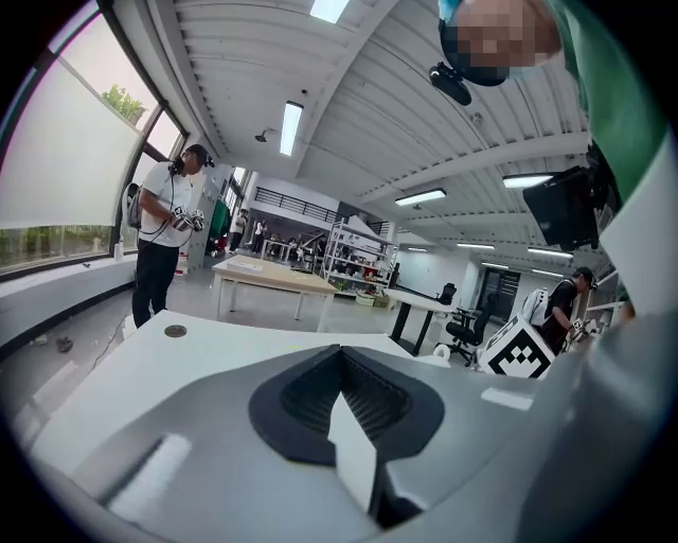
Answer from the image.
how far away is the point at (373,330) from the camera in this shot Relative to the camera, the point at (373,330) sits at a depth of 2.56 m.
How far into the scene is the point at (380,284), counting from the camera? The depth of the point at (380,284) is 4.35 m.
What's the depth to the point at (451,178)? From where the picture was taken, the point at (451,178) is about 2.21 m away.
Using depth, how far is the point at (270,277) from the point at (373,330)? As the crow flies, the point at (270,277) to the point at (373,330) is 2.04 m.
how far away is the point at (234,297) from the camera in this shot From where the picture was taken, the point at (234,297) is about 1.85 m away.
